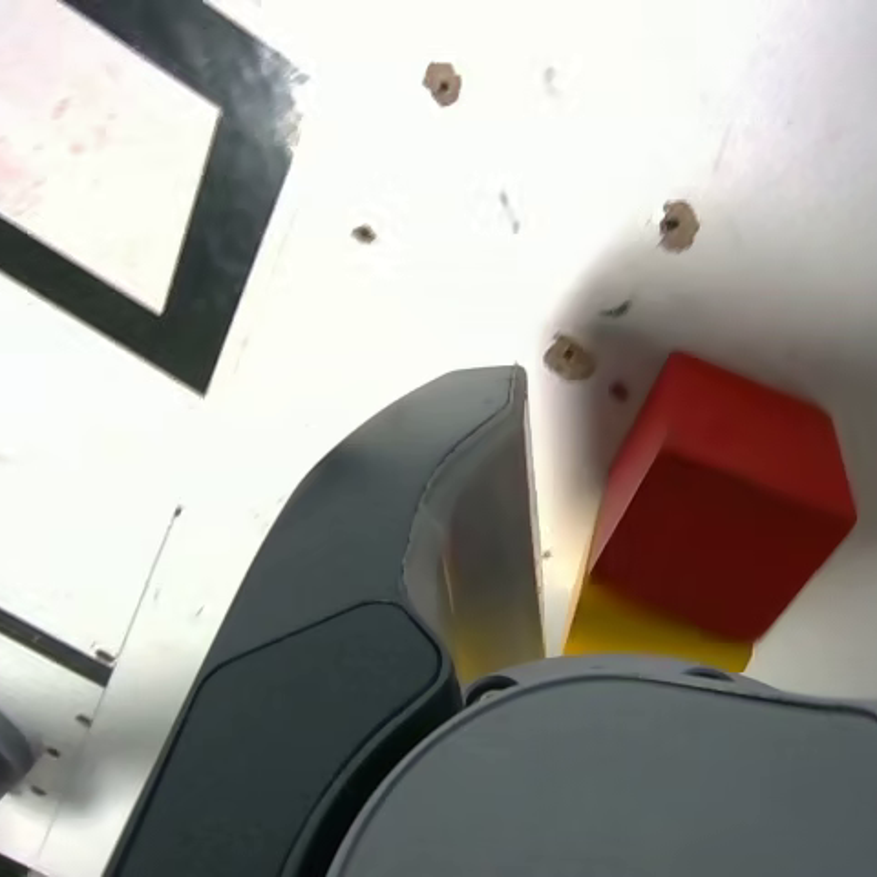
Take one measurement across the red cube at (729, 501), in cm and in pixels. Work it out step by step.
Actual size ≈ 5.5 cm
Edge pixels: (672, 616), (783, 394)
Size in pixels = √((783 − 672)² + (616 − 394)²) = 248 px
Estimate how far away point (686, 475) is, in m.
0.134
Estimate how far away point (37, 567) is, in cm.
27.3
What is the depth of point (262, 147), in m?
0.159
